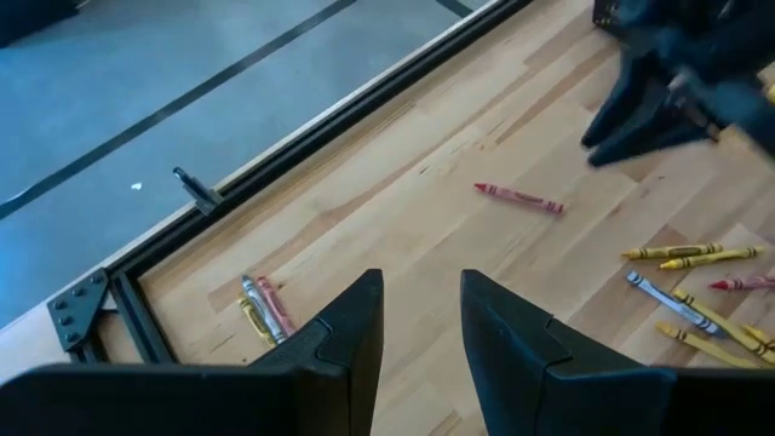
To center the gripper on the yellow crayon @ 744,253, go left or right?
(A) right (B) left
A

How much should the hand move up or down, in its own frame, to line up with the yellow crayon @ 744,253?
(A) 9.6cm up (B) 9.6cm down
B

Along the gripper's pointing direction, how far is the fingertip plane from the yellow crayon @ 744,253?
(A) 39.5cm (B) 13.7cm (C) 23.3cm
C

